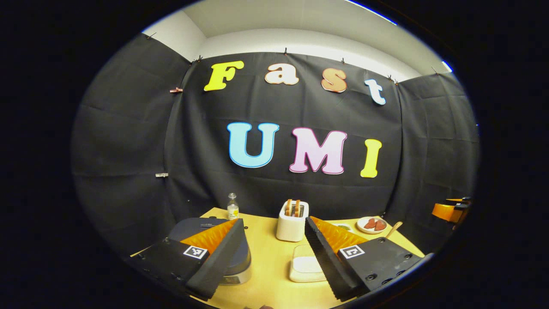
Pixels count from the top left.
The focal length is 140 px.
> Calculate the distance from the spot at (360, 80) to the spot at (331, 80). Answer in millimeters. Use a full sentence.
Going straight from the spot at (360, 80) to the spot at (331, 80) covers 263 millimeters.
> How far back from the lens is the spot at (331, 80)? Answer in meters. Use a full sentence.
The spot at (331, 80) has a depth from the camera of 0.723 meters.
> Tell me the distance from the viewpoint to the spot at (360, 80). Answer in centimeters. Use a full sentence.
The range from the camera to the spot at (360, 80) is 70.6 centimeters.
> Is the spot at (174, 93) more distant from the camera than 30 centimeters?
yes
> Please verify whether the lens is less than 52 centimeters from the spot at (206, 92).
no
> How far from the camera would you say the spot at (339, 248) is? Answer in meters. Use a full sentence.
The z-distance from the camera to the spot at (339, 248) is 0.064 meters.
